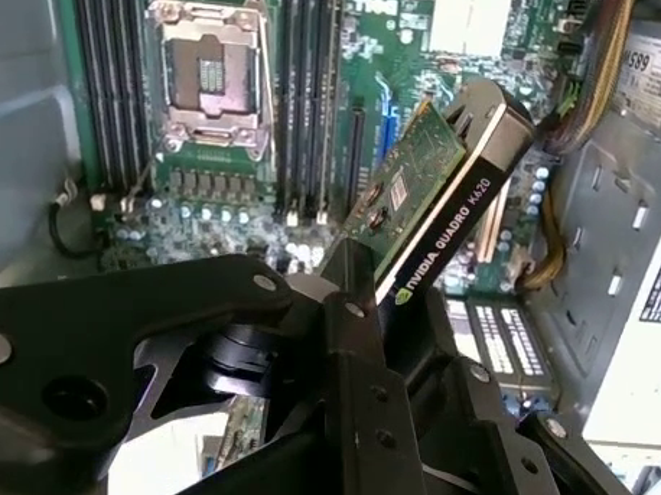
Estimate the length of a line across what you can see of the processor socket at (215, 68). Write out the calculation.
Physical size ≈ 6.8 cm
Edge pixels: (164, 71), (269, 65)
Apparent size = √((269 - 164)² + (71 - 65)²) = 105 px
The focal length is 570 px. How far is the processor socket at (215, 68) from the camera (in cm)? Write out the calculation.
Distance from the camera = focal length × physical size / apparent size = 570 × 6.8 / 105 = 36.9 cm
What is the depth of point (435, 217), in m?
0.129
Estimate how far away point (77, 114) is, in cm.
37.6
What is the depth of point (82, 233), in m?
0.403
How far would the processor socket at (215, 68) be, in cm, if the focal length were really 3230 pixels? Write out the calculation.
Distance from the camera = focal length × physical size / apparent size = 3230 × 6.8 / 105 = 209.2 cm
